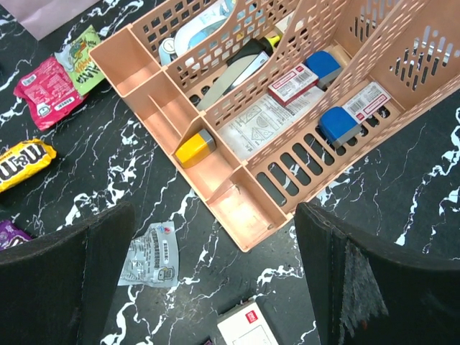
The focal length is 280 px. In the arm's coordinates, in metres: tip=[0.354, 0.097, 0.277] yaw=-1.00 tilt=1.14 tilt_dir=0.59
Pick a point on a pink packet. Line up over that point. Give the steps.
Pink packet: at (47, 89)
Where the gripper would land: (226, 231)
Gap right in the image: about -0.279 m
Gap up in the image: about 0.221 m
Image right, in the arm's axes = (cos(yaw), sin(yaw)) = (cos(-1.00), sin(-1.00)) = (0.540, -0.841)
Image up, in the arm's axes = (-sin(yaw), cos(yaw)) = (0.841, 0.540)
Move = gap right * image right + gap up * image up = -0.279 * (0.540, -0.841) + 0.221 * (0.841, 0.540) = (0.035, 0.354) m
New position = tip + move = (0.354, 0.097) + (0.035, 0.354) = (0.389, 0.451) m
Distance to move = sqrt(0.035^2 + 0.354^2) = 0.356 m
Lined up to begin with (within 0.02 m)? 0.356 >= 0.02, so no
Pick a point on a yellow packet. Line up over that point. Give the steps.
Yellow packet: at (26, 158)
Where the gripper would land: (226, 231)
Gap right in the image: about -0.287 m
Gap up in the image: about 0.106 m
Image right, in the arm's axes = (cos(yaw), sin(yaw)) = (cos(-1.00), sin(-1.00)) = (0.540, -0.841)
Image up, in the arm's axes = (-sin(yaw), cos(yaw)) = (0.841, 0.540)
Move = gap right * image right + gap up * image up = -0.287 * (0.540, -0.841) + 0.106 * (0.841, 0.540) = (-0.066, 0.299) m
New position = tip + move = (0.354, 0.097) + (-0.066, 0.299) = (0.288, 0.396) m
Distance to move = sqrt((-0.066)^2 + 0.299^2) = 0.306 m
Lined up to begin with (within 0.02 m)? 0.306 >= 0.02, so no
